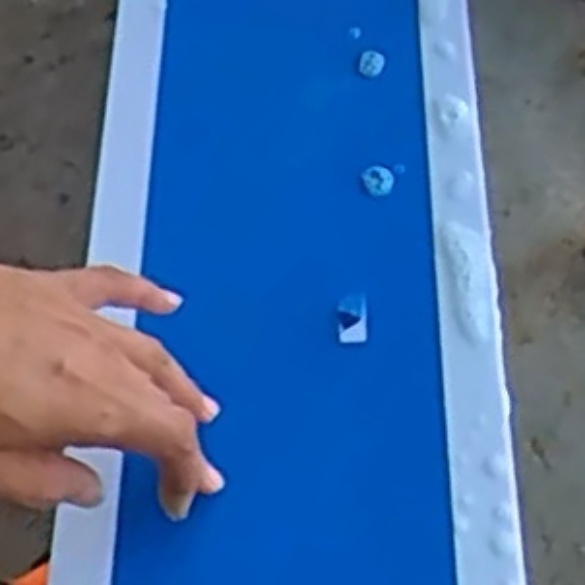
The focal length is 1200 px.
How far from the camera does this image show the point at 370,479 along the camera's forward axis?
644 millimetres

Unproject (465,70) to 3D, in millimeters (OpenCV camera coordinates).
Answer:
(95, -121, 647)

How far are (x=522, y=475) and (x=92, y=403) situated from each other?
198 millimetres

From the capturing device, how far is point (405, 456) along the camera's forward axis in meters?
0.623

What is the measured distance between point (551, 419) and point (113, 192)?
0.257m

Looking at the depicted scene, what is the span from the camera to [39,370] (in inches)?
17.44

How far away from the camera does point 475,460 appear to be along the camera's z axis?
53.2 centimetres

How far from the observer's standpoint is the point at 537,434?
0.550m

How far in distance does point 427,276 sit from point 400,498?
0.394 ft

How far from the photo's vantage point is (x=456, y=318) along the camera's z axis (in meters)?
0.580

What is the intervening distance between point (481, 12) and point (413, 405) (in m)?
0.237

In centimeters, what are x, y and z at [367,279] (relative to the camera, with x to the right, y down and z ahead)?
(3.9, -0.7, 63.0)

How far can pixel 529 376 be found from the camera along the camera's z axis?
56.8 centimetres

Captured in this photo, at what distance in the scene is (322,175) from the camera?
0.656m

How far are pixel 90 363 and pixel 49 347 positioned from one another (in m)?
0.017

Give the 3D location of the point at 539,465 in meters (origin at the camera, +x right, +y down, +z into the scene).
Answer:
(0.111, 0.078, 0.542)

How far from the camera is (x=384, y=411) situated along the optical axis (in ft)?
2.072
